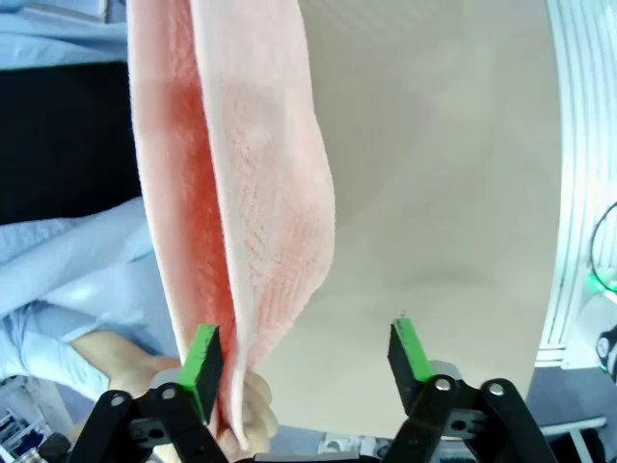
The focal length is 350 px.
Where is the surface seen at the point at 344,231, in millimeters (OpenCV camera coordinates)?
(55, -9, 520)

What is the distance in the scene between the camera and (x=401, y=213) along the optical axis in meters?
0.491

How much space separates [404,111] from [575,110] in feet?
1.229

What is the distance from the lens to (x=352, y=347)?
566 mm

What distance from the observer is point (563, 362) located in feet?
1.965

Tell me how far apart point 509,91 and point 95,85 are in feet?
1.923

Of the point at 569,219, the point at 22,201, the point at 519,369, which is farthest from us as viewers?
the point at 569,219

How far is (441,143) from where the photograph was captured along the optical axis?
0.451 m

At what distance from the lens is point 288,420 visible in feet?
2.110

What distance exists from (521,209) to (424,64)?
0.816ft

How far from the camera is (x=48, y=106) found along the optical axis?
34.2cm

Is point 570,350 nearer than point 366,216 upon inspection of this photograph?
No

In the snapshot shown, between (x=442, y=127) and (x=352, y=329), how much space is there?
1.122 feet

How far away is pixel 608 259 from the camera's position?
1.745ft

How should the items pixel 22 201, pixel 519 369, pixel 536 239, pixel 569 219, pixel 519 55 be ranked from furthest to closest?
pixel 569 219, pixel 519 369, pixel 536 239, pixel 519 55, pixel 22 201

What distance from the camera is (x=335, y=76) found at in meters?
0.466

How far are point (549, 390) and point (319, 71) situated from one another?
6.152 feet

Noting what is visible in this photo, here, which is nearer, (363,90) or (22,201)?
(22,201)

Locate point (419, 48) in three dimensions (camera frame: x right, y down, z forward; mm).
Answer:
(156, -263, 424)

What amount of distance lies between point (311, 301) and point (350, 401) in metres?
0.215

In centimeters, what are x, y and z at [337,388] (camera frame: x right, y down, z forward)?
(5.4, 27.4, 59.4)

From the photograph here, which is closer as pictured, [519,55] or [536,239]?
[519,55]

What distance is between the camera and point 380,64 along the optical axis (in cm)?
44.5
